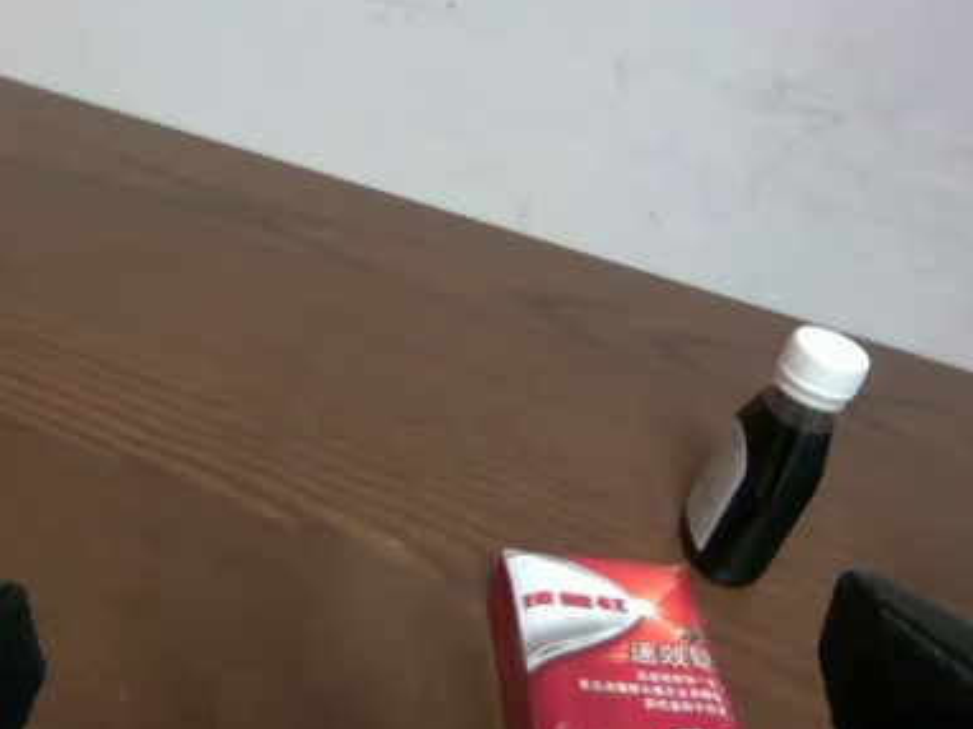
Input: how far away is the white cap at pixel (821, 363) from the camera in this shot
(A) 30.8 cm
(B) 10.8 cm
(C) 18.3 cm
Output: A
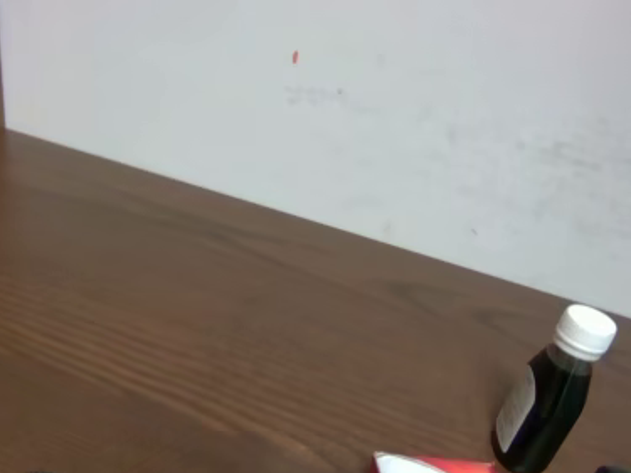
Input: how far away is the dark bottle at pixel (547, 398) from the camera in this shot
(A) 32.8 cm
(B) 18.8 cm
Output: A
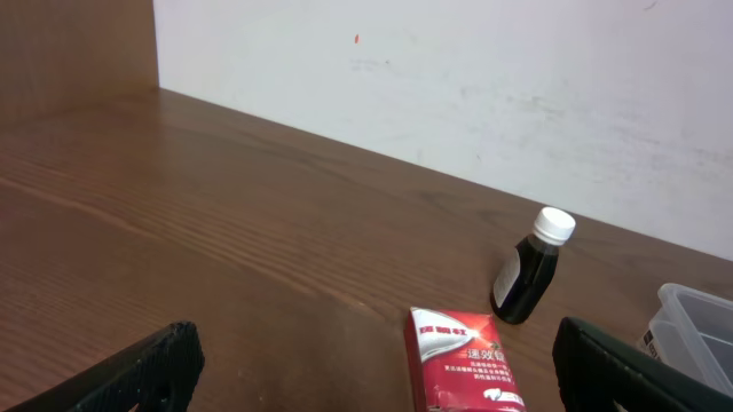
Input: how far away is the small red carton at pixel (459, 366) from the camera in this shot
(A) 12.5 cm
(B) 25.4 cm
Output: B
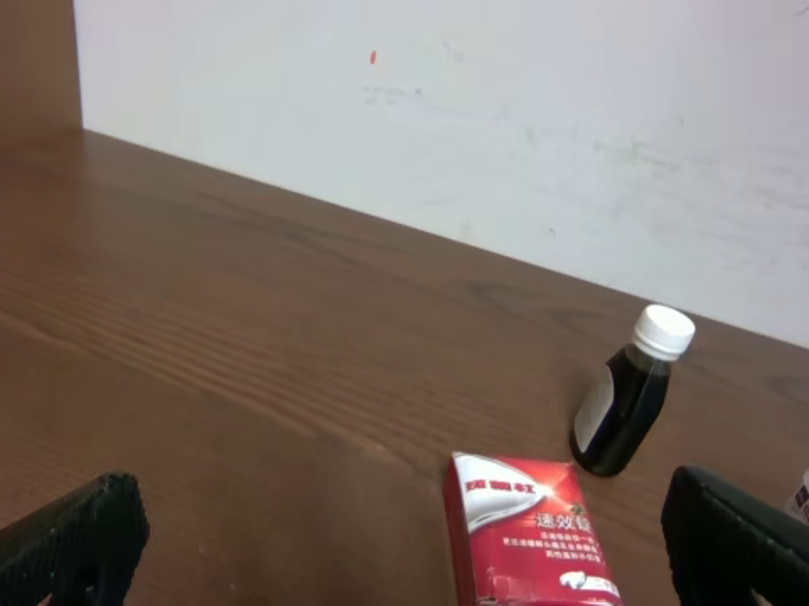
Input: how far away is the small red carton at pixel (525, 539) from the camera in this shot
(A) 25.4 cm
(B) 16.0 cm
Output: A
